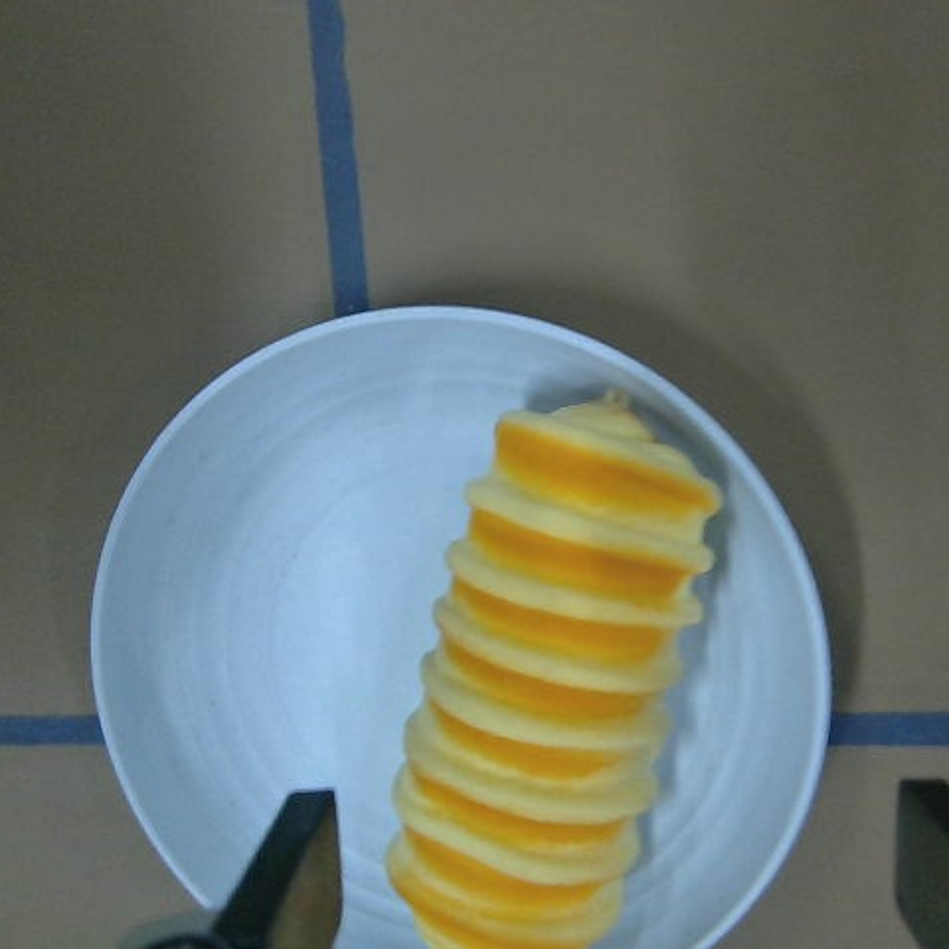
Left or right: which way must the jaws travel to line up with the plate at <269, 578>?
Left.
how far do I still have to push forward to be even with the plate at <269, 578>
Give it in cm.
11.5 cm.
